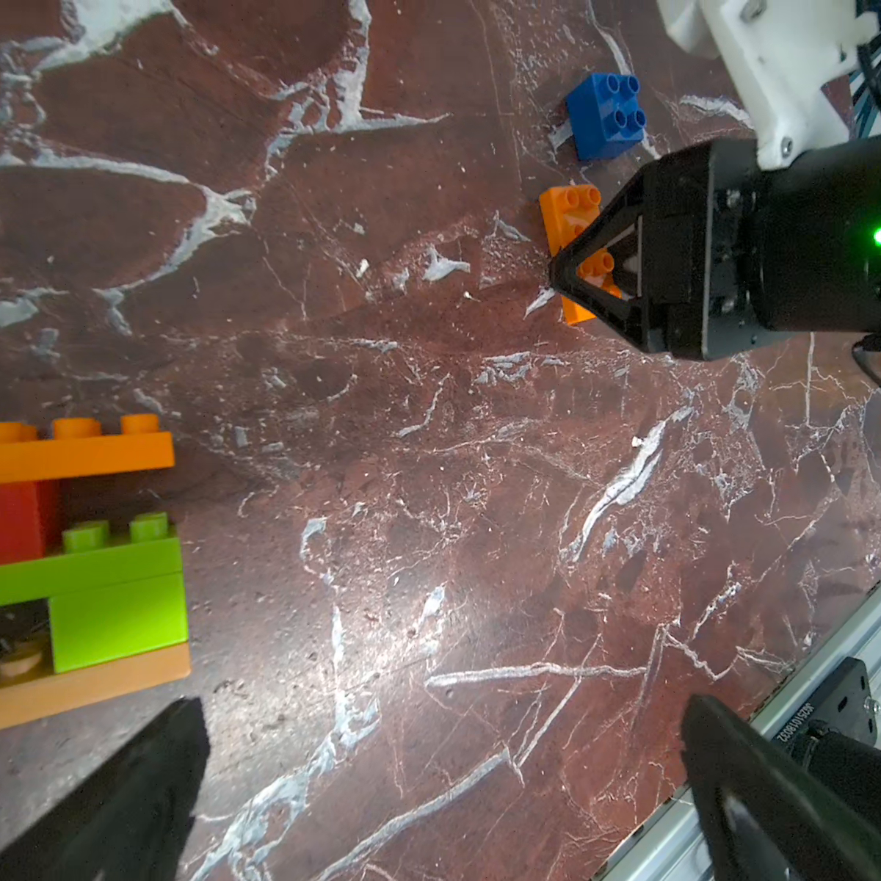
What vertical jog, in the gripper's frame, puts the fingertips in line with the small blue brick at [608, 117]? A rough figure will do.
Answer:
11 cm up.
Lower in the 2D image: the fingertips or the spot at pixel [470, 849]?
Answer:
The spot at pixel [470, 849].
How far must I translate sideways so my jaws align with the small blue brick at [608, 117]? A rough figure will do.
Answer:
9 cm right.
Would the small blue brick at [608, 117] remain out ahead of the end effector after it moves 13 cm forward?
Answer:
Yes.
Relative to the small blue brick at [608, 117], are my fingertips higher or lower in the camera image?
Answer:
Lower.
